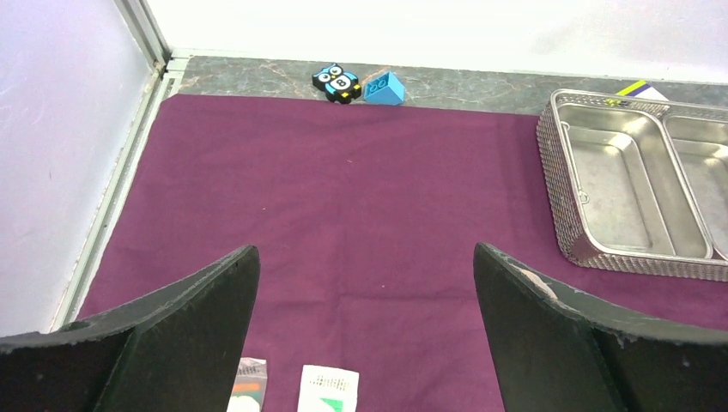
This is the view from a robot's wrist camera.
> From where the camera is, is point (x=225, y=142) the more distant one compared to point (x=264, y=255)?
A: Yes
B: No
A
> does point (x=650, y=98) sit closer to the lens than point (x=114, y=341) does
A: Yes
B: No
B
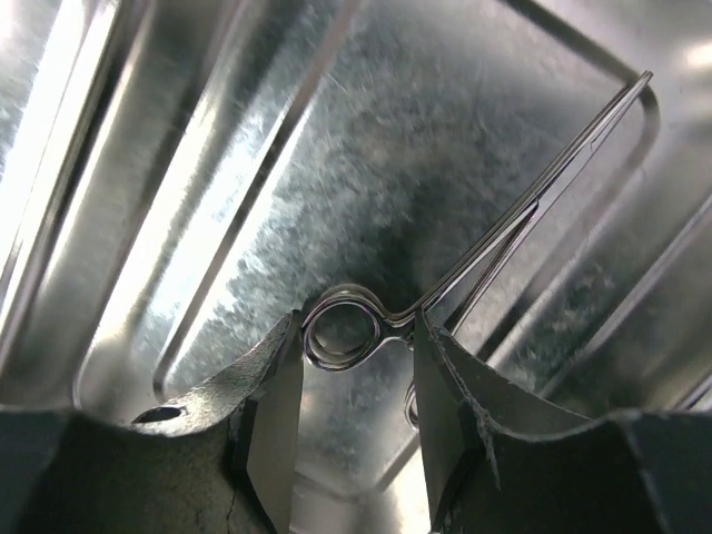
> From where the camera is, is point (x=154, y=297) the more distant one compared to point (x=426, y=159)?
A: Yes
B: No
A
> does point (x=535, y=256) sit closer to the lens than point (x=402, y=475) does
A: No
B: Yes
B
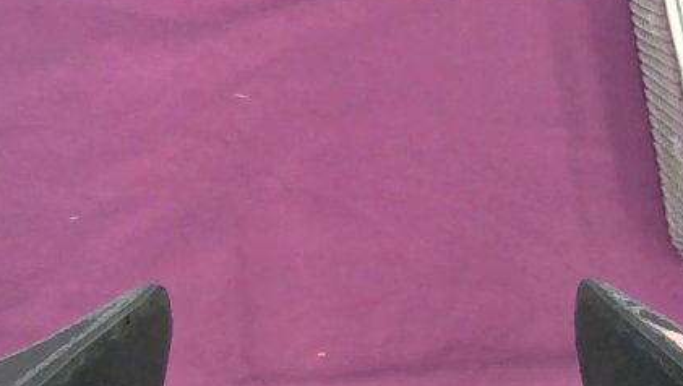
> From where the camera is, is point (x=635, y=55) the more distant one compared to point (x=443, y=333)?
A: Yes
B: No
A
